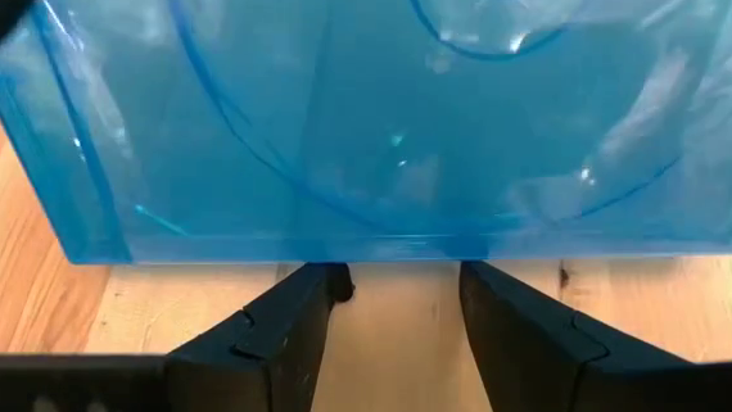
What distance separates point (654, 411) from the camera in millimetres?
45

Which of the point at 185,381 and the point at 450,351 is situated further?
the point at 450,351

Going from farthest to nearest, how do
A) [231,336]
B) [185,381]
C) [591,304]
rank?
[591,304], [231,336], [185,381]

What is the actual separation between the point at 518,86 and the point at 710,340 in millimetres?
82

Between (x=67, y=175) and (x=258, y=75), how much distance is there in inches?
2.56

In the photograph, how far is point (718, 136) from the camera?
0.392 ft

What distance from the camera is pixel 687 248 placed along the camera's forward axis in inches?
4.70

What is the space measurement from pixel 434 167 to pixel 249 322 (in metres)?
0.07

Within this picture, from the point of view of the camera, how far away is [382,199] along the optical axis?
120mm

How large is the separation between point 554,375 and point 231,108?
0.10 meters

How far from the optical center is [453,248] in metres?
0.12

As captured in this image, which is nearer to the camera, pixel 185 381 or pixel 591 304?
pixel 185 381

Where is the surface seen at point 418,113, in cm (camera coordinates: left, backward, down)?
(-1.5, -11.9, -2.6)

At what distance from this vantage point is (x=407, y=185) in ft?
0.39

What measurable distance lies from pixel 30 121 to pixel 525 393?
148 mm

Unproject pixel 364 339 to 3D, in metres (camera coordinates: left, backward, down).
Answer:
(0.001, -0.112, 0.036)

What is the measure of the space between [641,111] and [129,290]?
0.16 m

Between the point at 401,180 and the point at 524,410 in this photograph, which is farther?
the point at 401,180

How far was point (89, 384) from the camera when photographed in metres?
0.03

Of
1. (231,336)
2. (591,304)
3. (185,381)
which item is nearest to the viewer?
(185,381)

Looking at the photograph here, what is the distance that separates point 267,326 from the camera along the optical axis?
68mm

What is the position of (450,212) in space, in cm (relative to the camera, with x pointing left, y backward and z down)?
(-2.4, -12.1, 0.2)

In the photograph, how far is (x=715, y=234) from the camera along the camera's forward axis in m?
0.12
